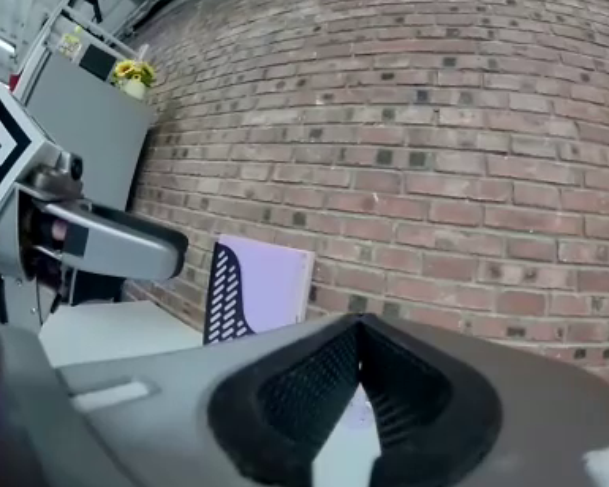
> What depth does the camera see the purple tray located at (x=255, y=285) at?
Estimated at 0.567 m.
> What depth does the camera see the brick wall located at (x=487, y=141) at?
Estimated at 0.406 m.
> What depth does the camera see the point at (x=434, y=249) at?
Estimated at 0.471 m.
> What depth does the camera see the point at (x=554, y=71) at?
Estimated at 0.299 m.
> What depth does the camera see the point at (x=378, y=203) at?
Estimated at 0.528 m.
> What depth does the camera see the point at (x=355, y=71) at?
Estimated at 0.560 m.
